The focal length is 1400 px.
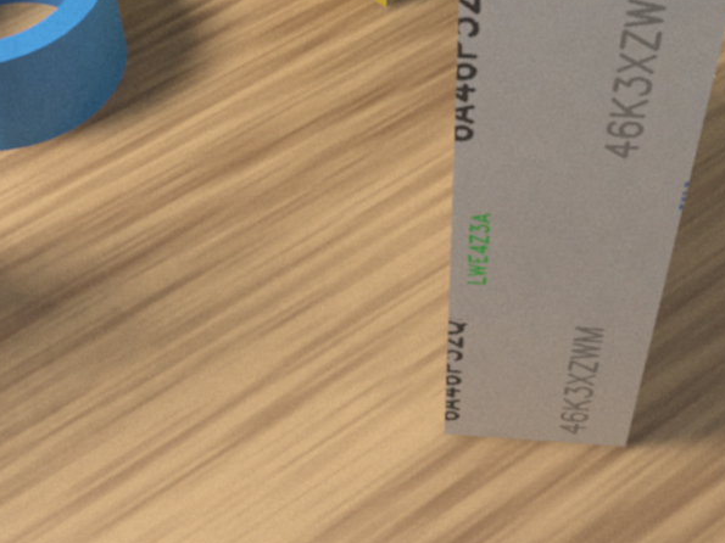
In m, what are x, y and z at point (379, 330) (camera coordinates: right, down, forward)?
(0.006, 0.022, 0.512)

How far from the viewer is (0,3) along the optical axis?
24.48 inches

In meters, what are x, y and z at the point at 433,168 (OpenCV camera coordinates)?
(0.028, -0.041, 0.558)

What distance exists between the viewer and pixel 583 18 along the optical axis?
0.326 meters

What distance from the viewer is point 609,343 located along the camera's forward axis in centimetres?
43.1

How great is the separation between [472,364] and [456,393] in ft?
0.062

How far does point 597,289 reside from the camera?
0.409m

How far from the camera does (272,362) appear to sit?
50.5cm

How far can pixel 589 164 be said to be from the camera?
0.366 m

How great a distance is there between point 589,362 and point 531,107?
117mm

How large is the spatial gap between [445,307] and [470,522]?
0.088 meters

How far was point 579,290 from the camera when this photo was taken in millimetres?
411

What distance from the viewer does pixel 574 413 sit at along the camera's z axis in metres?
0.465

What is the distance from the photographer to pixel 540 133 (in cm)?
35.9

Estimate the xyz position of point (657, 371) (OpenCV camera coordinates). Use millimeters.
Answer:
(105, 36, 498)

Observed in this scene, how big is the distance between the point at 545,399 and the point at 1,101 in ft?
0.804
